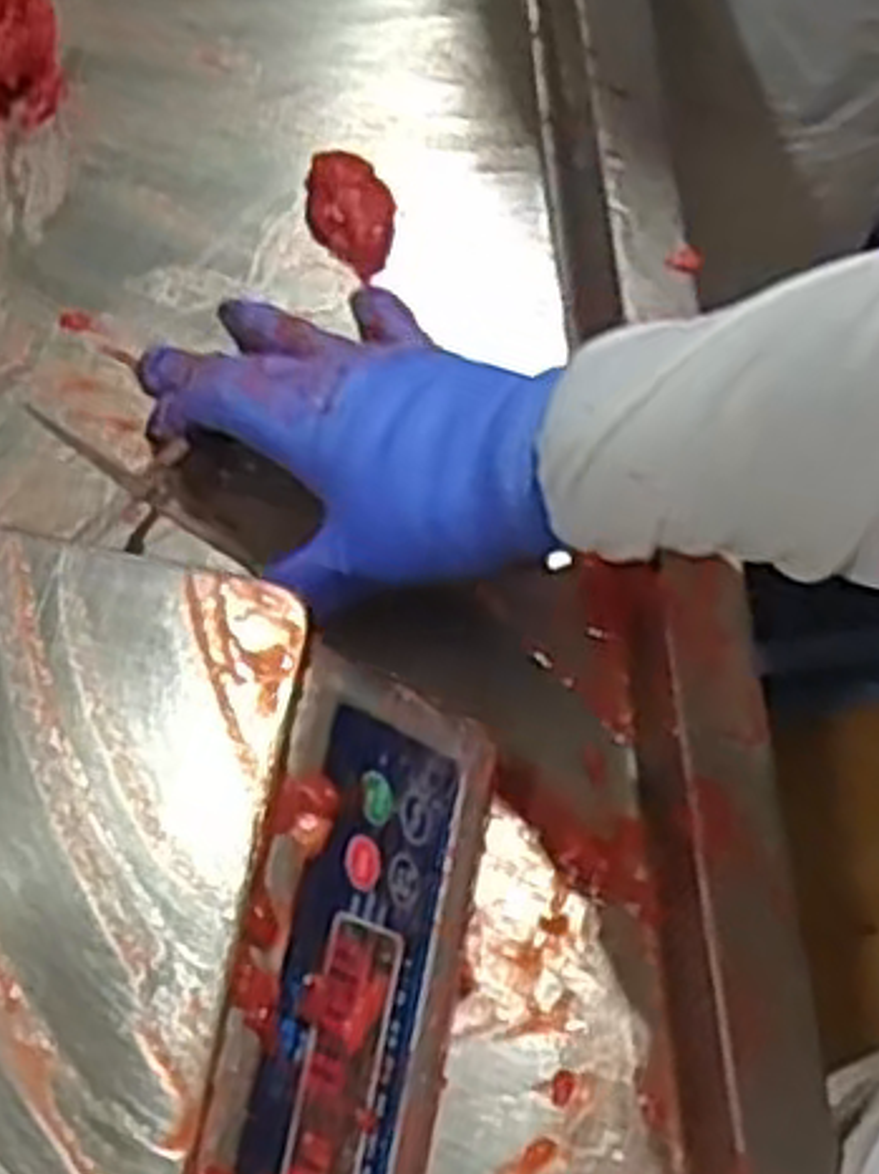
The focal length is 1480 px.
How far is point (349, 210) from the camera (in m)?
0.625
